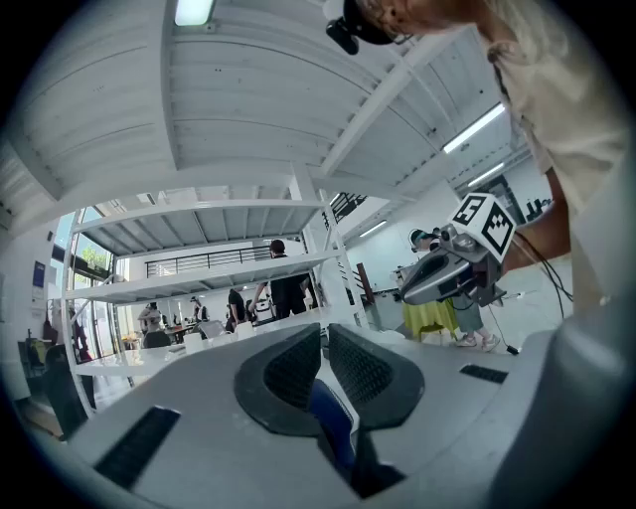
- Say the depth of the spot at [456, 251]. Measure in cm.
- About 19.1 centimeters from the camera.
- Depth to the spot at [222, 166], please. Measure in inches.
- 53.9 inches, roughly.
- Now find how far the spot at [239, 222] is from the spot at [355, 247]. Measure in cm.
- Just about 496.4 centimeters.
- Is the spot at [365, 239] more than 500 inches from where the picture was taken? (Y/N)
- N.
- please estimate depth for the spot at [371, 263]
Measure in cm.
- I'd say 527.6 centimeters.
